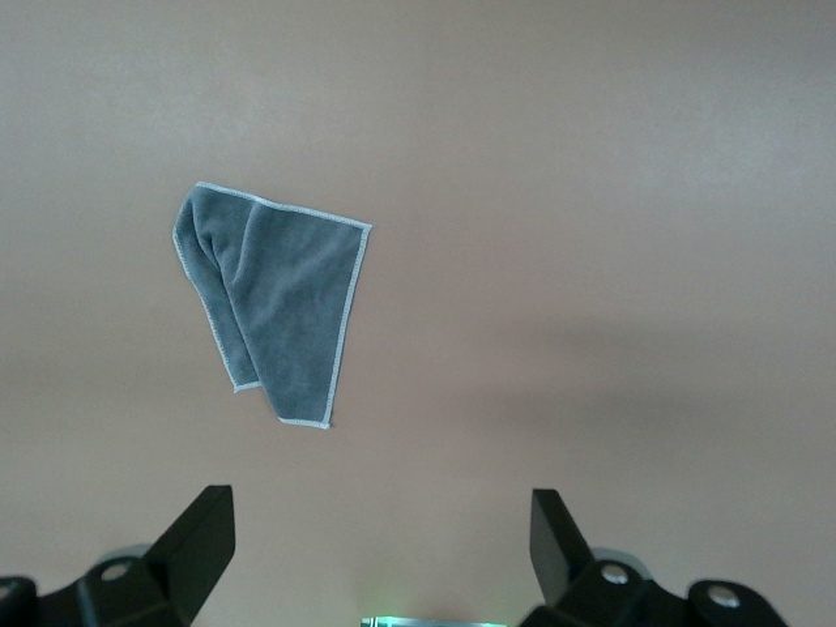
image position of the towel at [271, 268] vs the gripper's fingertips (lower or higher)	higher
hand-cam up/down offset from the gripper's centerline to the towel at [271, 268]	up by 0.066m
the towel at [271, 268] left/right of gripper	left
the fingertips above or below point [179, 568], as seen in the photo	above
